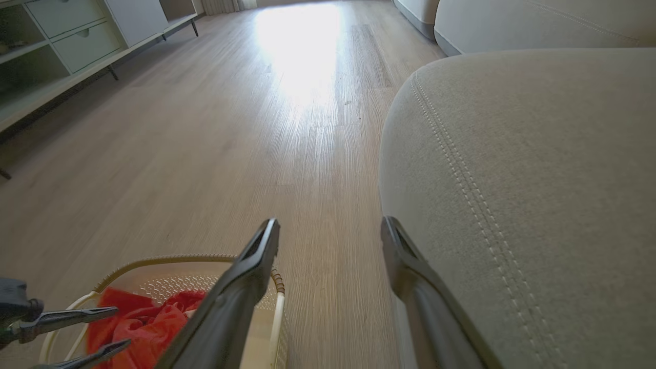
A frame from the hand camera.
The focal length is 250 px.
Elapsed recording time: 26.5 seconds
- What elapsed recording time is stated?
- The stated elapsed recording time is 26.5 seconds.
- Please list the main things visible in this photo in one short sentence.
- The photo shows gripper jaws, a basket holding red fabric, a light upholstered sofa, a low cabinet and a wood-look floor.
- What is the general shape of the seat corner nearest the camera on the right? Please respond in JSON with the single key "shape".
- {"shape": "rounded"}
- Of the pale low cabinet near <77, 41> and pixel <300, 212>, which lies nearer to the camera? Use a full sentence.
- Of the pale low cabinet near <77, 41> and pixel <300, 212>, the shallower in depth is pixel <300, 212>.
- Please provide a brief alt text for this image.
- Gripper view of a living room floor beside a sofa
